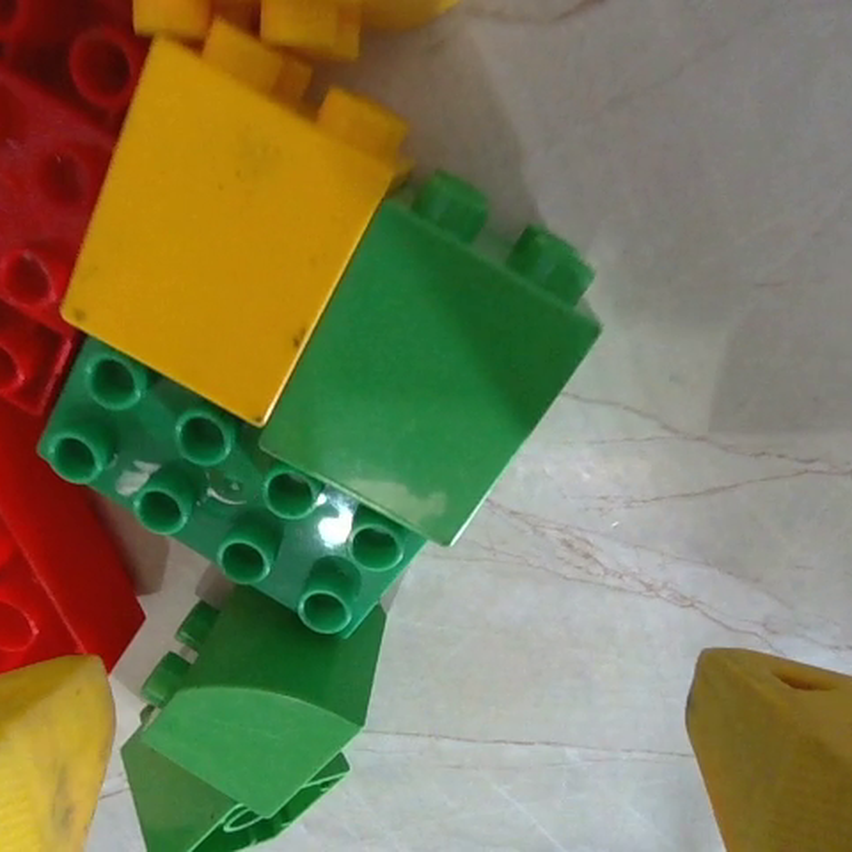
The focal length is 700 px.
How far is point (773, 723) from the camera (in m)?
0.07
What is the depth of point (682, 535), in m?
0.13
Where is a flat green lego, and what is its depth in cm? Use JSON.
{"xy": [228, 489], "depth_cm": 11.6}
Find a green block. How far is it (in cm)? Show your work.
Pixel: (432, 364)
Endpoints: (332, 299), (544, 413)
Span in the image = sqrt((544 - 332)^2 + (413 - 299)^2) = 241 px
True span ≈ 3.1 cm
Distance = focal length * true span / span in the image = 700 * 3.1 / 241 = 9.0 cm
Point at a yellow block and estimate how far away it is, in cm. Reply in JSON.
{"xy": [228, 220], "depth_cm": 8.6}
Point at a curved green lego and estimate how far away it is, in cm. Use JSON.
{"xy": [256, 712], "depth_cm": 11.8}
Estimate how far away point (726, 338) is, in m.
0.12
